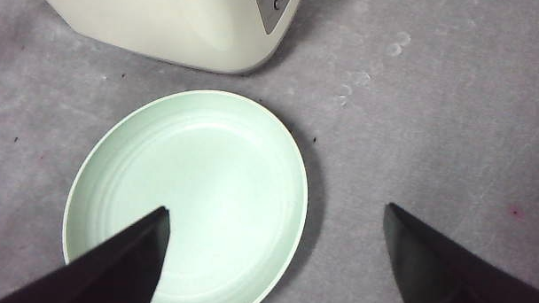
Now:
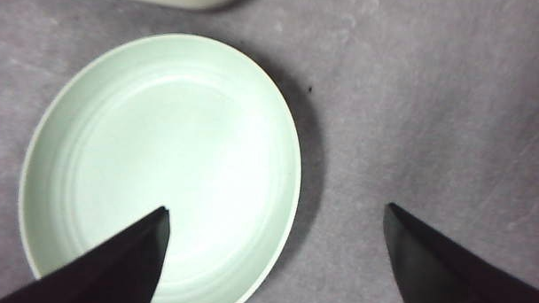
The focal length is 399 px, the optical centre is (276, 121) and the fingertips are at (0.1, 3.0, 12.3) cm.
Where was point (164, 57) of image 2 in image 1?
[198, 108]
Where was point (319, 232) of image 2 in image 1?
[319, 255]
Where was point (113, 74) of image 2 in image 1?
[154, 120]
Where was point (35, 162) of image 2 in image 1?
[80, 189]
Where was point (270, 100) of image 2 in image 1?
[284, 144]
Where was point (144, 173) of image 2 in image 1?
[171, 201]
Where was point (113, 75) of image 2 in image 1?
[153, 120]
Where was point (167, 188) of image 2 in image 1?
[189, 214]
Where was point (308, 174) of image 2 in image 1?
[311, 206]
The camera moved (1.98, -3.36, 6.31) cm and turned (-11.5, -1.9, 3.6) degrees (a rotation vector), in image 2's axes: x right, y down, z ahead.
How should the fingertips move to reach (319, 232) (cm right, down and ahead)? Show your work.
In image 1: (319, 255)
Lens distortion: small
Corrected for the turn = (319, 255) rotated by (11.5, 1.9, -3.6) degrees = (336, 168)
Parallax in y = 168 − 232 = -64 px
Pixels from centre = 168 − 121 = 47 px
Depth = (focal length × move down − pixels from centre × move ahead) / parallax = (399 × (-3.36) − 47 × 6.31) / (-64) = (-1340.64 − 296.57) / (-64) = -1637.21 / (-64) = 25.6 cm
Right of the camera = (x − centre x) × depth / focal length = (319 − 276) × 25.6 / 399 = 2.8 cm
Down from the camera = (y − centre y) × depth / focal length = (232 − 121) × 25.6 / 399 = 7.1 cm
Offset = (right, down, depth) − fingertips = (2.8, 7.1, 25.6) − (0.1, 3.0, 12.3) = (2.7, 4.1, 13.3) cm
Between the fingers? no
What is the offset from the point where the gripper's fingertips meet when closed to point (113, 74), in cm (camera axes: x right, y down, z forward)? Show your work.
In image 1: (154, 120)
Lens distortion: small
Corrected for the turn = (154, 120) rotated by (11.5, 1.9, -3.6) degrees = (164, 47)
Parallax in x = 164 − 113 = 51 px
Pixels from centre = 164 − 276 = -112 px
Depth = (focal length × move right − pixels from centre × move ahead) / parallax = (399 × 1.98 − (-112) × 6.31) / 51 = (790.02 − (-706.72)) / 51 = 1496.74 / 51 = 29.3 cm
Right of the camera = (x − centre x) × depth / focal length = (113 − 276) × 29.3 / 399 = -12.0 cm
Down from the camera = (y − centre y) × depth / focal length = (74 − 121) × 29.3 / 399 = -3.5 cm
Offset = (right, down, depth) − fingertips = (-12.0, -3.5, 29.3) − (0.1, 3.0, 12.3) = (-12.1, -6.5, 17.0) cm
Between the fingers? no
